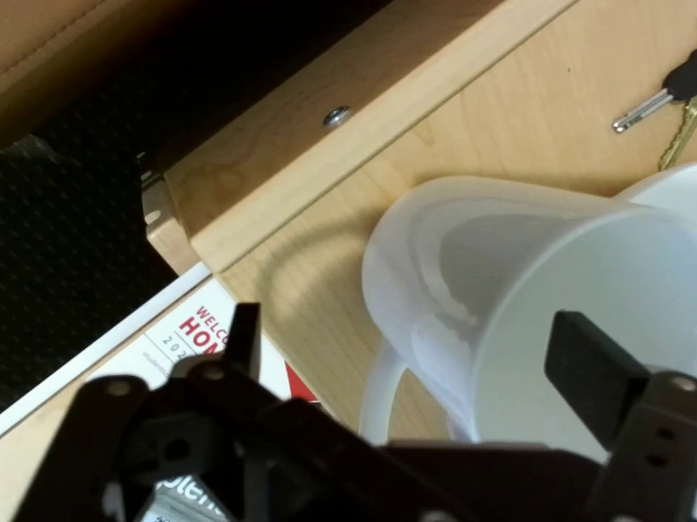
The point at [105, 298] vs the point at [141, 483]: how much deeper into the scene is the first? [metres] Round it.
0.84

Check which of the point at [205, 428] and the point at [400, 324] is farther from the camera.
point at [400, 324]

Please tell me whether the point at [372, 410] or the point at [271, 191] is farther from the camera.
point at [372, 410]

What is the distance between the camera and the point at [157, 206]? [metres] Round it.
0.30

